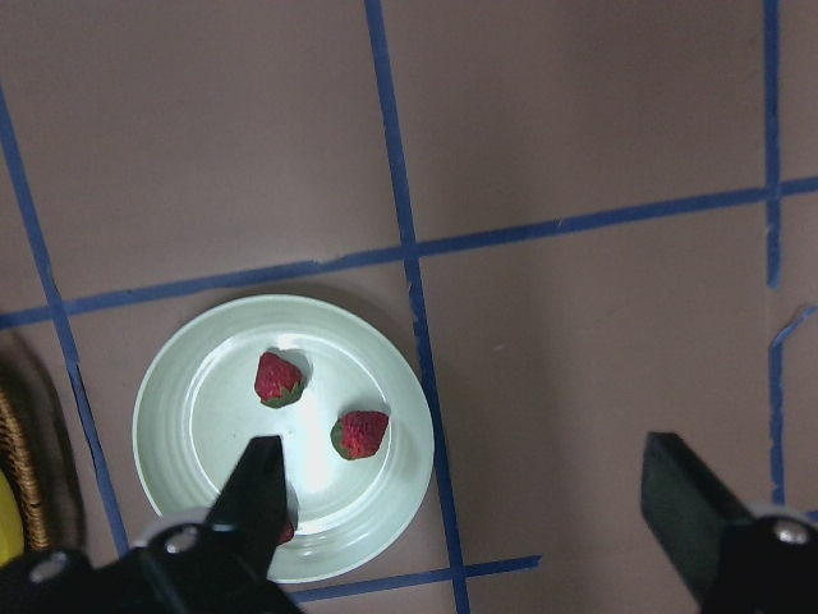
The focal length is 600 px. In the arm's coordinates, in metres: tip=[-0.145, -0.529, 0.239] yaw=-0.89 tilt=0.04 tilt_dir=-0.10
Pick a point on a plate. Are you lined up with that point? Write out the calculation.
Plate: at (197, 415)
Spot straight below the gripper: (433, 298)
Error right in the picture ≈ -0.161 m
Error up in the picture ≈ -0.077 m
Picture right, in the arm's axes = (cos(yaw), sin(yaw)) = (cos(-0.89), sin(-0.89)) = (0.629, -0.777)
Picture up, in the arm's axes = (-sin(yaw), cos(yaw)) = (0.777, 0.629)
Move = error right × picture right + error up × picture up = -0.161 × (0.629, -0.777) + (-0.077) × (0.777, 0.629) = (-0.161, 0.077) m
New position = tip + move = (-0.145, -0.529) + (-0.161, 0.077) = (-0.306, -0.452) m
Length of the move = √((-0.161)² + 0.077²) = 0.178 m
Lined up (within 0.02 m)? 0.178 ≥ 0.02, so no
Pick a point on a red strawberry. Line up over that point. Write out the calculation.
Red strawberry: at (355, 435)
Spot straight below the gripper: (433, 298)
Error right in the picture ≈ -0.052 m
Error up in the picture ≈ -0.083 m
Picture right, in the arm's axes = (cos(yaw), sin(yaw)) = (cos(-0.89), sin(-0.89)) = (0.629, -0.777)
Picture up, in the arm's axes = (-sin(yaw), cos(yaw)) = (0.777, 0.629)
Move = error right × picture right + error up × picture up = -0.052 × (0.629, -0.777) + (-0.083) × (0.777, 0.629) = (-0.097, -0.012) m
New position = tip + move = (-0.145, -0.529) + (-0.097, -0.012) = (-0.242, -0.541) m
Length of the move = √((-0.097)² + (-0.012)²) = 0.098 m
Lined up to begin with (within 0.02 m)? 0.098 ≥ 0.02, so no
